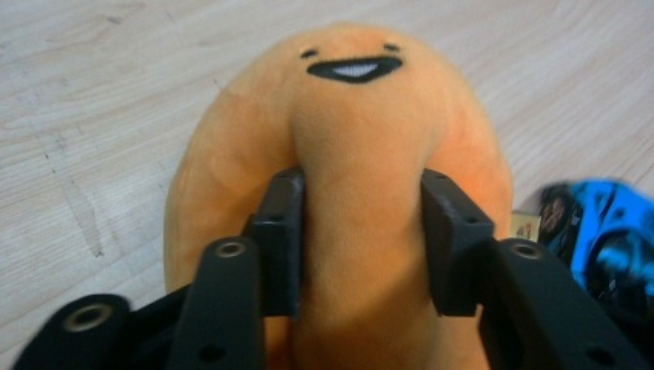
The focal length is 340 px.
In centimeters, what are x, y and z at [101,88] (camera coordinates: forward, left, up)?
(19.7, 13.4, 5.7)

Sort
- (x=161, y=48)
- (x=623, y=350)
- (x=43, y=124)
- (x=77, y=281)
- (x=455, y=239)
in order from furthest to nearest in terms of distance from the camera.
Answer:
(x=161, y=48), (x=43, y=124), (x=77, y=281), (x=455, y=239), (x=623, y=350)

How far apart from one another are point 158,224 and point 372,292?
0.425ft

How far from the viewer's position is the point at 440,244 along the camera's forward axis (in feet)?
0.262

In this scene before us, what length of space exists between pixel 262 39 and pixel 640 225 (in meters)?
0.233

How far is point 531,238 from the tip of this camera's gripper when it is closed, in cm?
12.0

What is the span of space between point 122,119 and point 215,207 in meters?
0.119

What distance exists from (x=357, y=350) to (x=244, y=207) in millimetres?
57

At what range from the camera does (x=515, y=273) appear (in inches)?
2.47

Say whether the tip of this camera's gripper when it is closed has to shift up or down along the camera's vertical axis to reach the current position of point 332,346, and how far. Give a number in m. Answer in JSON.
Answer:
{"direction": "down", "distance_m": 0.032}

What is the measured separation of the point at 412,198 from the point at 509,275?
0.033m

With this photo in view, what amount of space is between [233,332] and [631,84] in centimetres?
29.7

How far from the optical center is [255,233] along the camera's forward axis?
7.6 cm

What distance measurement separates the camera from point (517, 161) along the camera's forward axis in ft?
0.646

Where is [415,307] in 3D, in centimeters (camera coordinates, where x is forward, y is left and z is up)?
(8.4, -2.2, -3.1)

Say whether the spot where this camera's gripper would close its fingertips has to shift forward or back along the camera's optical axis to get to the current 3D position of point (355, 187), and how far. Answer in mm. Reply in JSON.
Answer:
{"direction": "back", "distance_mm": 26}

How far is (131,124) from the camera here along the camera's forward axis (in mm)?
189

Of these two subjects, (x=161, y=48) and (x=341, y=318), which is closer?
(x=341, y=318)

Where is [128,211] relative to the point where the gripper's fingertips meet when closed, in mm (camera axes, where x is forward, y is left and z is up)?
(56, 111, -6)

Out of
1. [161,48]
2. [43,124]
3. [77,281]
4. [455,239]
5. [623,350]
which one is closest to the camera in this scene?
[623,350]

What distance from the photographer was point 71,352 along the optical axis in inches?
1.97

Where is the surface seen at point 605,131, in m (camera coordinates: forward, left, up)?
(0.210, -0.176, 0.034)

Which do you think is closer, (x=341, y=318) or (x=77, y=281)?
(x=341, y=318)

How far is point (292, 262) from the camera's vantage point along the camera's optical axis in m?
0.079

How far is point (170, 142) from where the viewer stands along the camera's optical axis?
186 mm

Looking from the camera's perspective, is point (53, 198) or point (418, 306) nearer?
point (418, 306)

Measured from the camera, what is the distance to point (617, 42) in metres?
0.240
